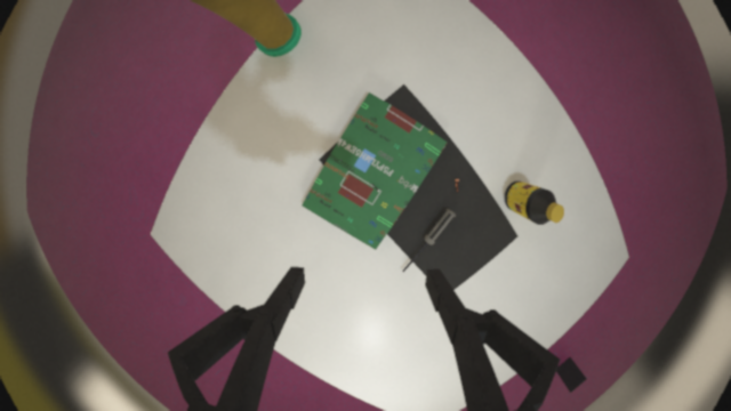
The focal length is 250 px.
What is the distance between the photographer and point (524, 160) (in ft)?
1.40

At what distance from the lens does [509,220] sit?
0.46 meters

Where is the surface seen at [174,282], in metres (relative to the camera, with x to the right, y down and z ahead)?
(-1.327, 0.535, 1.329)

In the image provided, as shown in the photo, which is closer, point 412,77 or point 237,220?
point 412,77

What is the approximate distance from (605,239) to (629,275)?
183.7 cm

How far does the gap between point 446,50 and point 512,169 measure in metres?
0.26

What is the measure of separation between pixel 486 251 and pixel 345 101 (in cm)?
40.4

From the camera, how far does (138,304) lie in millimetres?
1433

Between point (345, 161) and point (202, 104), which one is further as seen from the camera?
point (202, 104)

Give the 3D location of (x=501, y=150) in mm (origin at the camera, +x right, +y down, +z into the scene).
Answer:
(262, -106, 425)

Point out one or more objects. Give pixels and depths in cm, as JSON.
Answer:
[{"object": "book", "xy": [378, 161], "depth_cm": 42.1}, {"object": "screwdriver", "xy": [435, 232], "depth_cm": 44.3}, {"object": "bottle", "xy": [532, 202], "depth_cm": 34.8}]

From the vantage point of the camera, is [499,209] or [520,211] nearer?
[520,211]

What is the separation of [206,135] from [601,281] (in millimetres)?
1106

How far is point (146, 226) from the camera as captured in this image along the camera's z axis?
123.9cm

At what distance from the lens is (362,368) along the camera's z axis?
56.5cm

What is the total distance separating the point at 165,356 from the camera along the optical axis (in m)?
1.59

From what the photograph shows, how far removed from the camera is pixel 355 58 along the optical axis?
1.300 feet

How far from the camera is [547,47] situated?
2.976 feet
